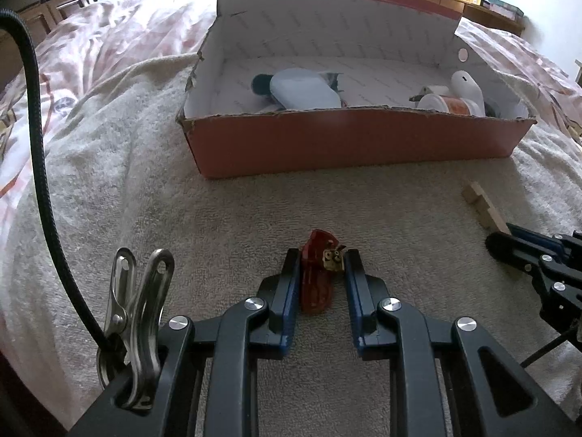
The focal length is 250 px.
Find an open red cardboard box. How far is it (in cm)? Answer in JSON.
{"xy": [357, 143], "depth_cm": 14.1}
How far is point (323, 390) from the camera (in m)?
0.09
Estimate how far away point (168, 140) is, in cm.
15.6
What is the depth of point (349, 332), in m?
0.10
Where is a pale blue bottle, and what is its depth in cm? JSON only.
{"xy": [302, 88], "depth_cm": 16.4}
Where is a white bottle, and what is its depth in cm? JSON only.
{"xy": [466, 88], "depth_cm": 17.1}
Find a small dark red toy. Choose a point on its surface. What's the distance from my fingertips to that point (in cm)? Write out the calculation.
Where the fingertips would meet: at (324, 258), depth ≈ 13.1 cm
Small dark red toy: at (318, 277), depth ≈ 11.4 cm
Forward = object depth - fingertip depth = 11.4 - 13.1 = -1.7 cm
Right of the fingertips ≈ -0.3 cm
Down from the fingertips ≈ 0.5 cm
Straight-line distance = sqrt(forward^2 + right^2 + down^2) = sqrt((-1.7)^2 + (-0.3)^2 + 0.5^2) = 1.8 cm
